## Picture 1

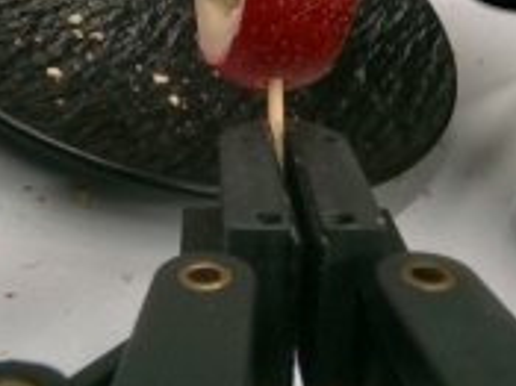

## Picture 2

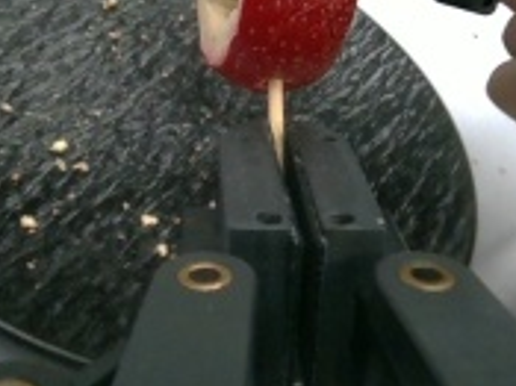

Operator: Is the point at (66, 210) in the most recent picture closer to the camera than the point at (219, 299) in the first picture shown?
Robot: no
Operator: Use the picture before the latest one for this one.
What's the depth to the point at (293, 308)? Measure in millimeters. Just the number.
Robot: 83
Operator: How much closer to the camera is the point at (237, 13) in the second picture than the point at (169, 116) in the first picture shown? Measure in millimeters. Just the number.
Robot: 90
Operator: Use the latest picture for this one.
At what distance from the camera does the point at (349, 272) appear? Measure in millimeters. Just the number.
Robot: 78
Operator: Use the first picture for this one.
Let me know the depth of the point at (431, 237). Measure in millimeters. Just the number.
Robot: 209
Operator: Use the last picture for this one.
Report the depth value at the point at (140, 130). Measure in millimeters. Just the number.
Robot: 201
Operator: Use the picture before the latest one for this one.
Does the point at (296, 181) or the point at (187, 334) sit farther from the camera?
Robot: point at (296, 181)
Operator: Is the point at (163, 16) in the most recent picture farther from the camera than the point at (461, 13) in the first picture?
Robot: no
